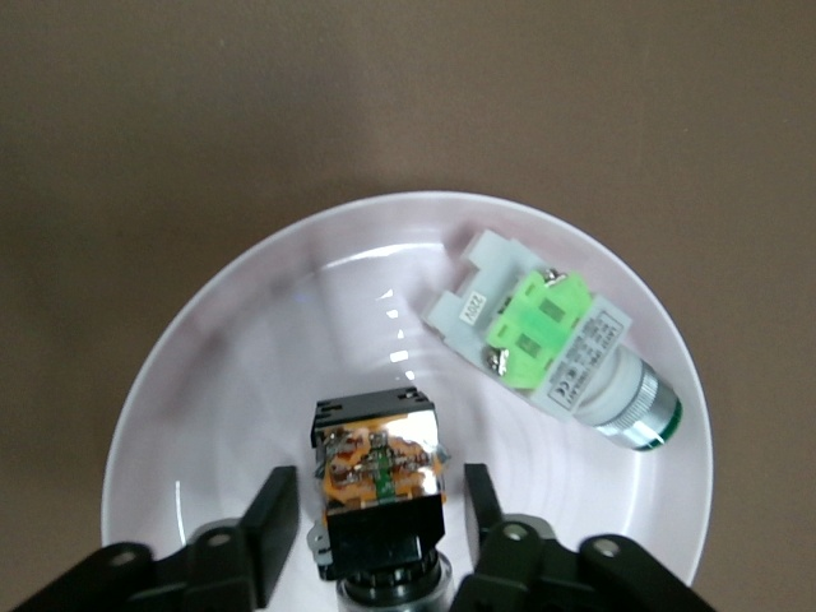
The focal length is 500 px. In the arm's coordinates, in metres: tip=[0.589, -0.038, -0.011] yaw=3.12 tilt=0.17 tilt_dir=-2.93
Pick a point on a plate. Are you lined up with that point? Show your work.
Plate: at (310, 319)
Spot straight below the gripper: (378, 487)
Error right in the picture ≈ -0.020 m
Error up in the picture ≈ 0.058 m
Picture right, in the arm's axes = (cos(yaw), sin(yaw)) = (cos(3.12), sin(3.12)) = (-1.000, 0.022)
Picture up, in the arm's axes = (-sin(yaw), cos(yaw)) = (-0.022, -1.000)
Move = error right × picture right + error up × picture up = -0.020 × (-1.000, 0.022) + 0.058 × (-0.022, -1.000) = (0.019, -0.058) m
Target = tip + move = (0.589, -0.038) + (0.019, -0.058) = (0.608, -0.096) m
Length of the move = √(0.019² + (-0.058)²) = 0.061 m
Lined up (within 0.02 m)? 0.061 ≥ 0.02, so no
